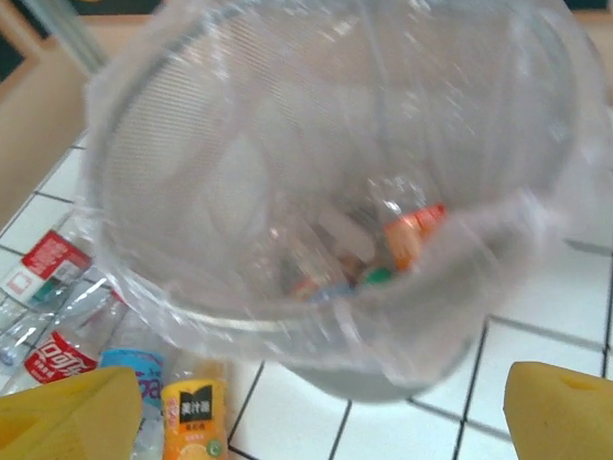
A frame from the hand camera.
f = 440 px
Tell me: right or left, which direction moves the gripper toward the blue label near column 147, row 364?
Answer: left
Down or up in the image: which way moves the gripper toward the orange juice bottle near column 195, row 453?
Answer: down
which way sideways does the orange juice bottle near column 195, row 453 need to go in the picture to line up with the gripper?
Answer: right
